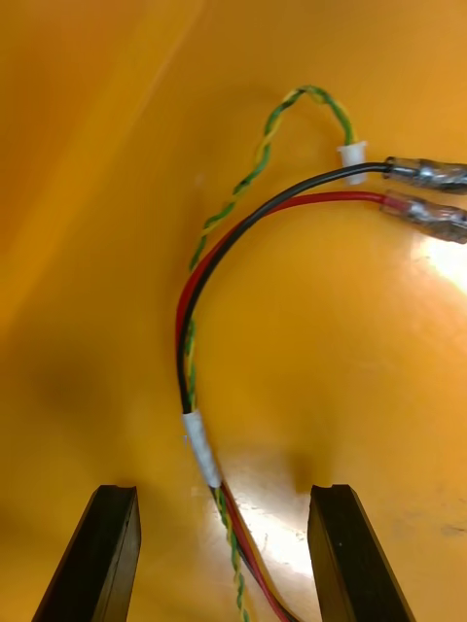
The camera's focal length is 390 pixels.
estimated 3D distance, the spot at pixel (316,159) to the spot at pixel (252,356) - 5 centimetres.
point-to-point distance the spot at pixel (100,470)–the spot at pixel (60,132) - 9 centimetres.
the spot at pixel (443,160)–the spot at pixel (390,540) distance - 11 centimetres.
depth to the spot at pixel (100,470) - 10 centimetres.
